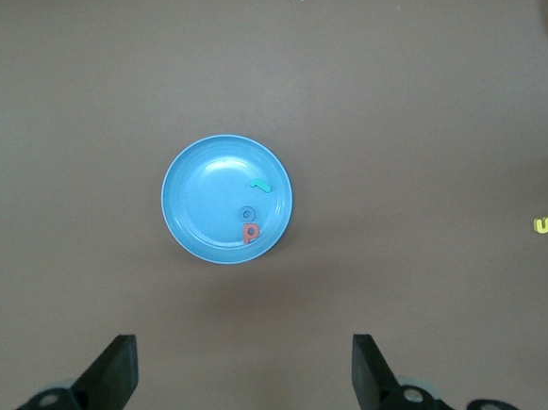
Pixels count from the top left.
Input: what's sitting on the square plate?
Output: the plate is actually round, and it has a few small letter-like pieces on it.
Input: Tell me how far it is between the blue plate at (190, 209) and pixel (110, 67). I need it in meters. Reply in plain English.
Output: I'd say 0.246 meters.
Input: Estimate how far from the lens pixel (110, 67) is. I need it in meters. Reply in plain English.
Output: Around 0.544 meters.
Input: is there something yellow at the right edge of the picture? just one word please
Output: yes
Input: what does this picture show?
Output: a blue plate with small green, blue and red letter-like pieces on a plain greyish surface, with a yellow piece at the right edge and black gripper fingers at the bottom.
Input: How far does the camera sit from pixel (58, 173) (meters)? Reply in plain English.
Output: It's about 0.560 meters away.
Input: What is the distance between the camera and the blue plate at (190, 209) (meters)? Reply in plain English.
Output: 0.570 meters from the camera.
